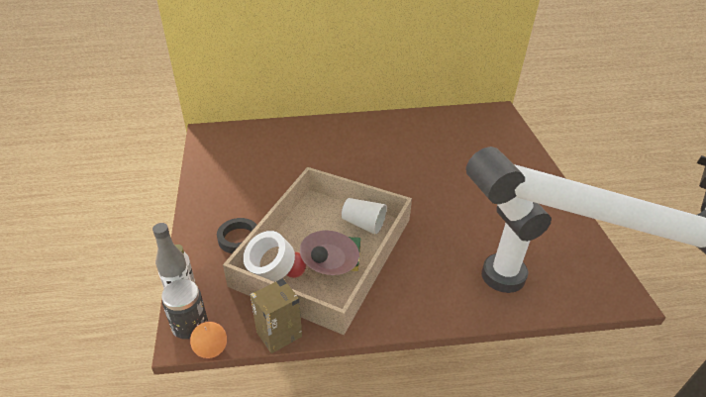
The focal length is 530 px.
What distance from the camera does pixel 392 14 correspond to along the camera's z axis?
1600mm

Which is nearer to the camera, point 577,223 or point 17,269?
point 577,223

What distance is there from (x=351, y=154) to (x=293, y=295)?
67.4cm

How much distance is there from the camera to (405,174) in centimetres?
154.2

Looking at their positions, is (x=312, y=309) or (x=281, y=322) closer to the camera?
(x=281, y=322)

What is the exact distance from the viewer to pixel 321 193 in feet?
4.801

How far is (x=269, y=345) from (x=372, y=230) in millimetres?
399

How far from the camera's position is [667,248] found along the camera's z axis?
239.9 centimetres

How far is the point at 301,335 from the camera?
110.4 centimetres

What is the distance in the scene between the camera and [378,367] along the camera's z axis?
1893 mm

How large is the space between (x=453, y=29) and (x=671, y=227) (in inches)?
35.45

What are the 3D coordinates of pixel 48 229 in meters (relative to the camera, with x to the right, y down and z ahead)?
(-1.430, 0.143, 2.383)

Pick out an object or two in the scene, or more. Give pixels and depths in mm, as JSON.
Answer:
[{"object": "cup", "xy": [364, 214], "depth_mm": 1306}, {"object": "plate", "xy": [337, 252], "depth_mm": 1250}, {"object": "box", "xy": [276, 315], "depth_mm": 1011}]

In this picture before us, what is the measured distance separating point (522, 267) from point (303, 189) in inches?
23.18

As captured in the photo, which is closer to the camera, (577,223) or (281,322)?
(281,322)

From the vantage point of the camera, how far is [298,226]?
136.3cm

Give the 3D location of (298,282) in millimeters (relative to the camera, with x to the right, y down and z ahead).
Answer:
(-128, 196, 1219)

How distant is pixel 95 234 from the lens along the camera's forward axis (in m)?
2.367
